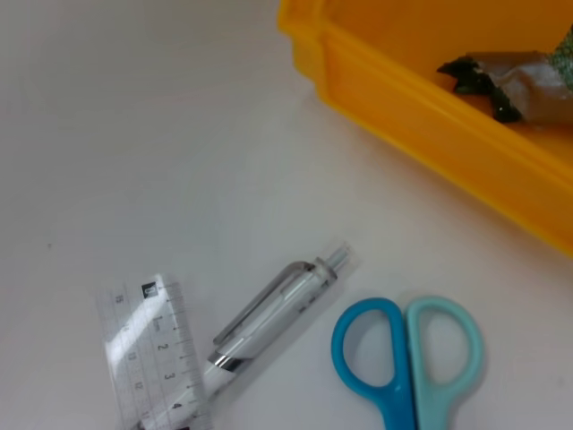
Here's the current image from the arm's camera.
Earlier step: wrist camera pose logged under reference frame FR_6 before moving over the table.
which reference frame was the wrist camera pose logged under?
FR_6
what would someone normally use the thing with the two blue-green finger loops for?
Cutting paper or similar
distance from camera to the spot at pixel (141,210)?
21.3 cm
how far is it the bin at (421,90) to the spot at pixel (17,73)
17.2 cm
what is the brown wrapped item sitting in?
The brown wrapped item is in the yellow-orange bin.
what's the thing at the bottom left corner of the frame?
It's a clear plastic ruler.
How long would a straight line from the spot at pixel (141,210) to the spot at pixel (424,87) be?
11.7 cm
